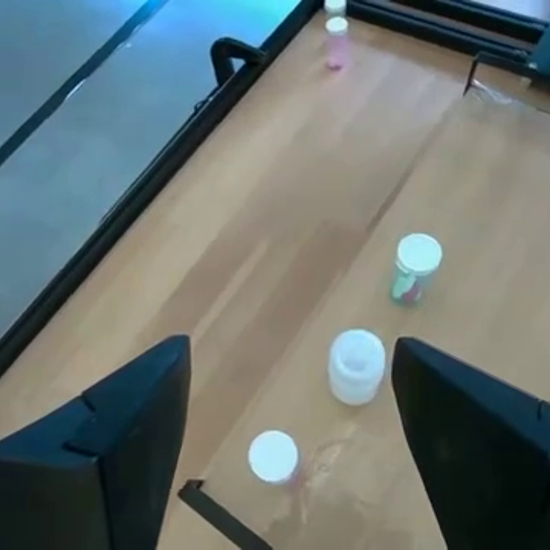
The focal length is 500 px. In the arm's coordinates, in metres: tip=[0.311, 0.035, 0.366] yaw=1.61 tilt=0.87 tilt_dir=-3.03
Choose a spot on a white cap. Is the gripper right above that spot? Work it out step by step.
White cap: pixel (271, 448)
Spot straight below the gripper: (296, 492)
Offset right in the picture ≈ -0.012 m
Offset up in the picture ≈ 0.014 m
Picture right, in the arm's axes = (cos(yaw), sin(yaw)) = (cos(1.61), sin(1.61)) = (-0.039, 0.999)
Picture up, in the arm's axes = (-sin(yaw), cos(yaw)) = (-0.999, -0.039)
Move = offset right × picture right + offset up × picture up = -0.012 × (-0.039, 0.999) + 0.014 × (-0.999, -0.039) = (-0.014, -0.013) m
Goal = tip + move = (0.311, 0.035) + (-0.014, -0.013) = (0.297, 0.022) m
Length of the move = √((-0.014)² + (-0.013)²) = 0.019 m
Lined up (within 0.02 m)? 0.019 < 0.02, so yes
